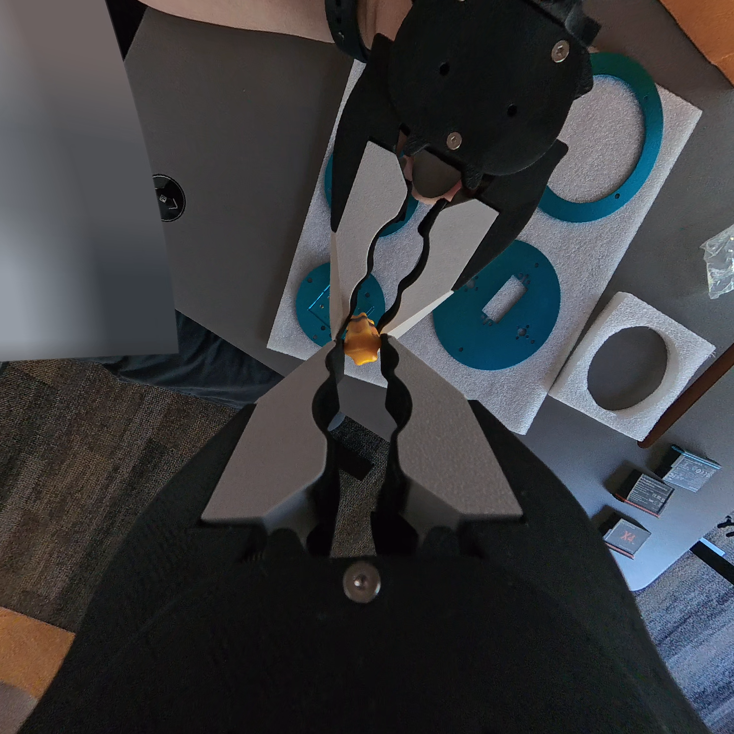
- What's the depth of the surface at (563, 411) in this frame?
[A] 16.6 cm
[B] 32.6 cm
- [B]
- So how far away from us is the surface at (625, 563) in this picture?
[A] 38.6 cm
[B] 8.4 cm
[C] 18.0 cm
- [A]
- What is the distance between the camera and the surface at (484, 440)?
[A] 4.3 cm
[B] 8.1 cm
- [B]
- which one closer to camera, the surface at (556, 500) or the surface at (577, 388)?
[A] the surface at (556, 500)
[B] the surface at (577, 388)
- [A]
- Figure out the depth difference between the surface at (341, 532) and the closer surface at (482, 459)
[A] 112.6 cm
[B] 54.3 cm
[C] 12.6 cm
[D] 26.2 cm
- [A]
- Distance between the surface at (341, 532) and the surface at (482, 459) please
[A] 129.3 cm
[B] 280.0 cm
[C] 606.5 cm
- [A]
